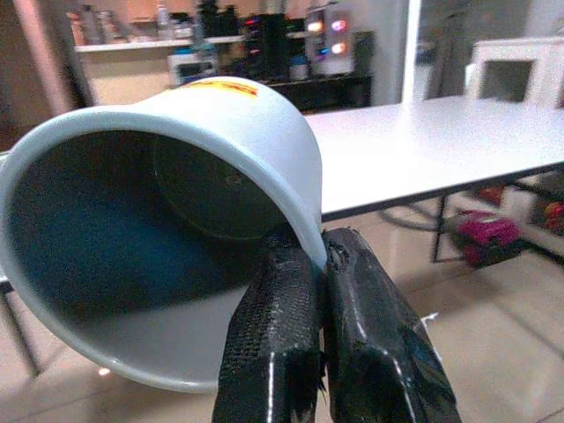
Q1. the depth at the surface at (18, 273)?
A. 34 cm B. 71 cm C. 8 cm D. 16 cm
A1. C

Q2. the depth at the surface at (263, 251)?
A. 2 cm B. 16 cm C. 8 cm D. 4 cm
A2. C

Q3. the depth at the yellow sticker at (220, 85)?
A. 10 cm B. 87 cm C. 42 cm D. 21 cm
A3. A

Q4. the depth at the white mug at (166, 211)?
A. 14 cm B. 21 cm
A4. A

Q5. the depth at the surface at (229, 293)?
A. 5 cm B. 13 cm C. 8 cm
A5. B

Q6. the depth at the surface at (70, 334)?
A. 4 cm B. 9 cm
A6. B

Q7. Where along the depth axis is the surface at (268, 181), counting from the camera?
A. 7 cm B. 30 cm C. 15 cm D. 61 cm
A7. A

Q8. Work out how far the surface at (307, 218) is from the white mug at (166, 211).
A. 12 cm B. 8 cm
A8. B

